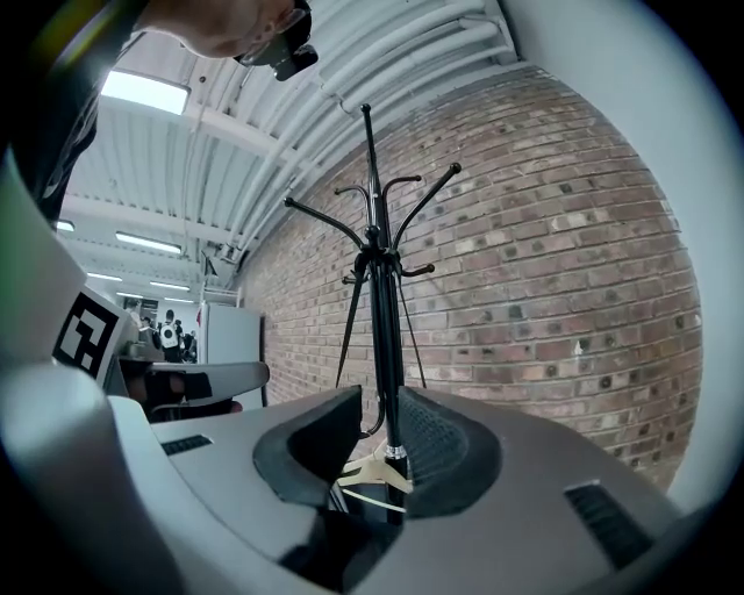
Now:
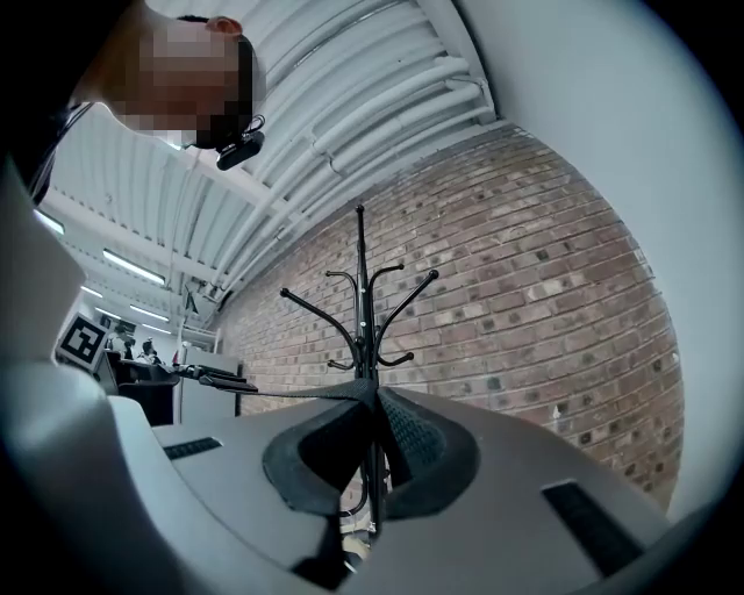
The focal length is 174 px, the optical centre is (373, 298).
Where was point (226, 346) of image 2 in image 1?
[247, 303]
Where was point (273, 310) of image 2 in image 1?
[291, 259]
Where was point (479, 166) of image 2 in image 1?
[500, 103]
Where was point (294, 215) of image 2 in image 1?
[305, 163]
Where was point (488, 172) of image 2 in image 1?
[510, 109]
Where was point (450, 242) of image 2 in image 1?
[471, 172]
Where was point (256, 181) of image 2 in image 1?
[263, 134]
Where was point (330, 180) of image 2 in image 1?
[341, 123]
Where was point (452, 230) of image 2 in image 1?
[473, 161]
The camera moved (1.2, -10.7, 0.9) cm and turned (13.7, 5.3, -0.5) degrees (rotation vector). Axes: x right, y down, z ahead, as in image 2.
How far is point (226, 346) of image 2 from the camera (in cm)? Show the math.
Match in image 1: (247, 303)
Lens distortion: too large to triangulate
Depth ≈ 200.4 cm
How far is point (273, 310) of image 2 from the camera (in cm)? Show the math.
Match in image 1: (291, 259)
Lens distortion: too large to triangulate
Depth ≈ 134.9 cm
